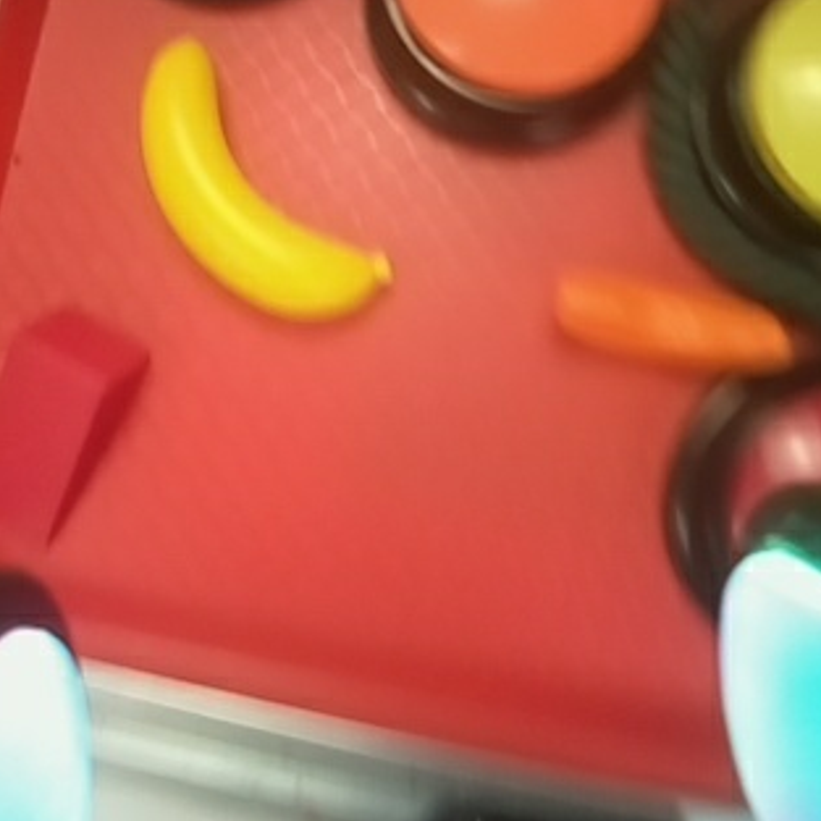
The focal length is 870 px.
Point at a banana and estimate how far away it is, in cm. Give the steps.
Location: (297, 274)
Edges: (145, 91), (339, 315)
Size in the image = sqrt((339 - 145)**2 + (315 - 91)**2) = 296 px
True size ~ 8.1 cm
Depth = focal length * true size / size in the image = 870 * 8.1 / 296 = 23.8 cm
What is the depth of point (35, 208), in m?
0.249
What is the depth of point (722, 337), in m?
0.232
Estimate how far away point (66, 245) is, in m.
0.248
